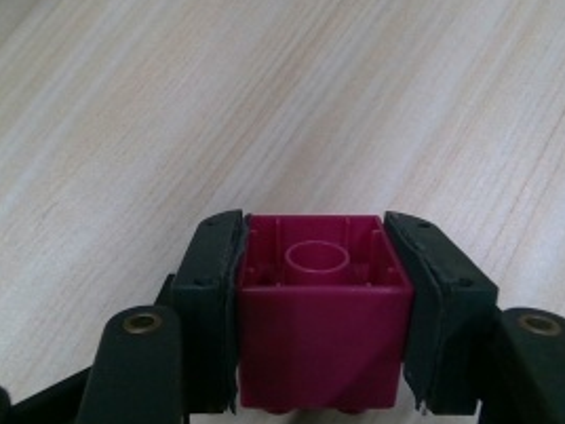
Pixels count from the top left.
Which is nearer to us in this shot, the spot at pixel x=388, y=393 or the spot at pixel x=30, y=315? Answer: spot at pixel x=388, y=393
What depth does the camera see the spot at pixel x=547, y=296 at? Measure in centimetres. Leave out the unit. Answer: 11.2
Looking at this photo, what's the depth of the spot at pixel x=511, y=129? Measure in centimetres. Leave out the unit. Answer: 12.6
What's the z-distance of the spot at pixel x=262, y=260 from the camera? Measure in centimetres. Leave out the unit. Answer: 9.7
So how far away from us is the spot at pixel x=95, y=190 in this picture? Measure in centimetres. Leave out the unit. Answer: 12.1
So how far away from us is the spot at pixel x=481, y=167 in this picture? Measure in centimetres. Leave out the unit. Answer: 12.2
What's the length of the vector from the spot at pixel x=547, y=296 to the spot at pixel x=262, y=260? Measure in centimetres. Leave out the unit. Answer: 7.2
